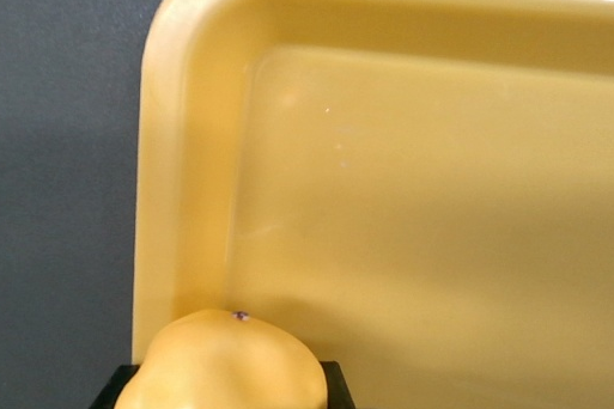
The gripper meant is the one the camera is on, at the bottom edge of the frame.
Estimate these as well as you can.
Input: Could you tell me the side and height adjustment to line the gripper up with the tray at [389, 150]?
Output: 52 millimetres to the right, then 89 millimetres up
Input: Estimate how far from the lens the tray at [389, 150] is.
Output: about 147 millimetres
